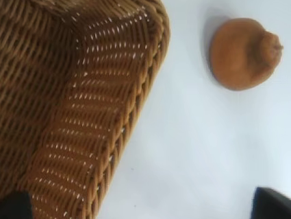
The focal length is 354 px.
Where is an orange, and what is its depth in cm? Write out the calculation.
Location: (244, 53)
Edge pixels: (212, 35), (271, 74)
Apparent span = sqrt((271 - 212)**2 + (74 - 35)**2) = 71 px
True span ~ 8.2 cm
Depth = focal length * true span / apparent span = 354 * 8.2 / 71 = 40.9 cm
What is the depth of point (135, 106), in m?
0.235
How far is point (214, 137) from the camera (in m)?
0.457
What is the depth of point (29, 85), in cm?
29.6
